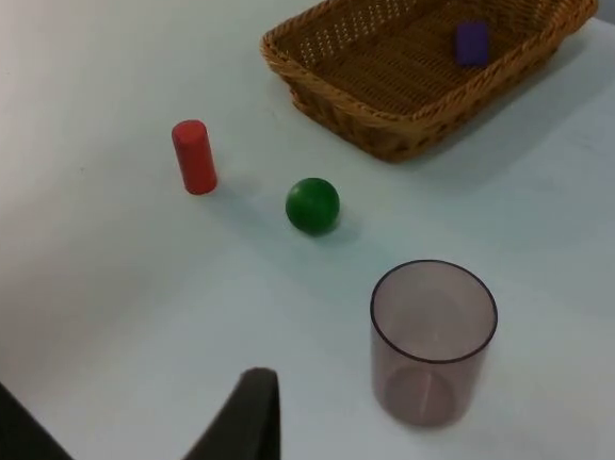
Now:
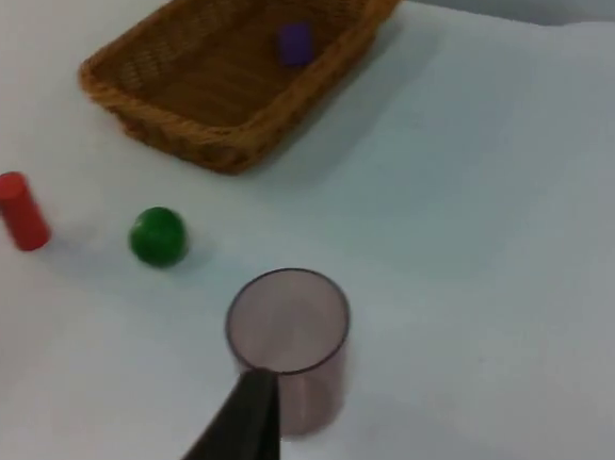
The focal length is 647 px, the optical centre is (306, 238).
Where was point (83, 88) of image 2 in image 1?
[266, 56]
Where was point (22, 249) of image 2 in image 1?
[190, 192]
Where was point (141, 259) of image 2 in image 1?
[293, 223]
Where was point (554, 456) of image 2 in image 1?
out of view
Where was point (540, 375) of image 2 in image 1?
out of view
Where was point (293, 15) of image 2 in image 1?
[475, 16]
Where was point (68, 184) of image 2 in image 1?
[237, 143]
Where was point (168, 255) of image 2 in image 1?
[320, 224]
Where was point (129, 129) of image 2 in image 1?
[300, 102]
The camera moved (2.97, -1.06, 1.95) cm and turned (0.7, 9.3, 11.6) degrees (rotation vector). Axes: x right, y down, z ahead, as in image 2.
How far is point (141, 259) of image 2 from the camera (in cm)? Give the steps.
In image 1: (293, 223)
Lens distortion: small
Without the rotation = (293, 223) rotated by (-0.7, -9.3, -11.6) degrees = (185, 244)
Disparity in x = 185 - 141 = 44 px
Pixels from centre = 185 - 306 = -121 px
Depth = (focal length * move right - pixels from centre * move ahead) / disparity = (647 * 2.97 - (-121) * 1.95) / 44 = (1921.59 - (-235.95)) / 44 = 2157.54 / 44 = 49.0 cm
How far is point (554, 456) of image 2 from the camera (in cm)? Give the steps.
In image 1: out of view, so can't triangulate
Depth: about 39.8 cm
